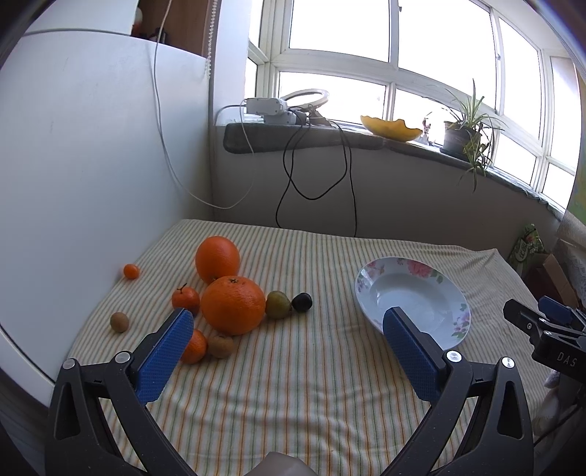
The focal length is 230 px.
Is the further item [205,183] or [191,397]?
[205,183]

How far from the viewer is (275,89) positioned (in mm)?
1069

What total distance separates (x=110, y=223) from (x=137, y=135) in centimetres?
15.5

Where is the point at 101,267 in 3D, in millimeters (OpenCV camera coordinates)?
(-280, 35, 251)

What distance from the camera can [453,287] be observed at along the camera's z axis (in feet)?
0.902

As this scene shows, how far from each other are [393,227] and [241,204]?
0.456 meters

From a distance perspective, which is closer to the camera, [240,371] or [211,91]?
[240,371]

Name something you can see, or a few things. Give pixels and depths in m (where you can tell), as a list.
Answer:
- white panel [92,165]
- white floral plate [414,298]: 0.292 m
- green plum [277,304]: 0.263 m
- dark plum [302,302]: 0.272 m
- yellow bowl [390,128]: 0.493 m
- potted plant [462,137]: 0.440 m

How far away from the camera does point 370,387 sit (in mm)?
185

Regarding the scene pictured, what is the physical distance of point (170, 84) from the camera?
0.319m

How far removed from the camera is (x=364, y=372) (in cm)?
20.1

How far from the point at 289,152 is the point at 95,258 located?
0.486 meters

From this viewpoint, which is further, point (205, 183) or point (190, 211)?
point (205, 183)

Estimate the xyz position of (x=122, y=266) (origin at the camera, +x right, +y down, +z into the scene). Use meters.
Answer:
(-0.277, 0.038, 0.300)

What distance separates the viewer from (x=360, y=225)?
24.99 inches

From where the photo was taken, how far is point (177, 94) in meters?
0.355

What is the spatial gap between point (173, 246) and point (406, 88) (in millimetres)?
1414

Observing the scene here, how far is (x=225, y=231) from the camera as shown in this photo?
1.411ft
